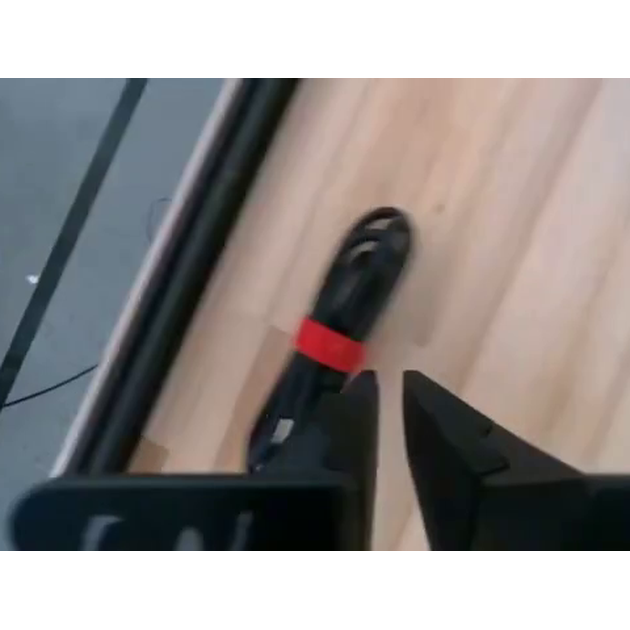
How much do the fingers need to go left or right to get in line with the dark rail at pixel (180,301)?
Roughly 8.9cm left.
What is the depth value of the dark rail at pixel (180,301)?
Roughly 19.2cm from the viewpoint.
